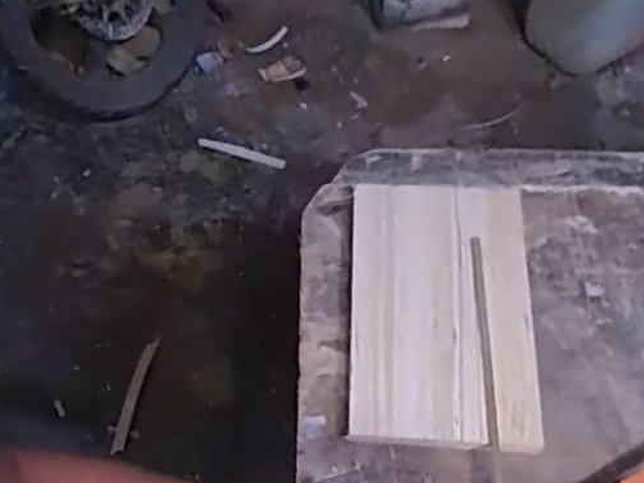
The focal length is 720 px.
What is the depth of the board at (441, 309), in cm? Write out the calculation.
Edge pixels: (446, 185), (446, 447)
Real size ≈ 21.7 cm
Size in the image = 447 - 185 = 262 px
Depth = focal length · real size / size in the image = 720 · 21.7 / 262 = 59.6 cm
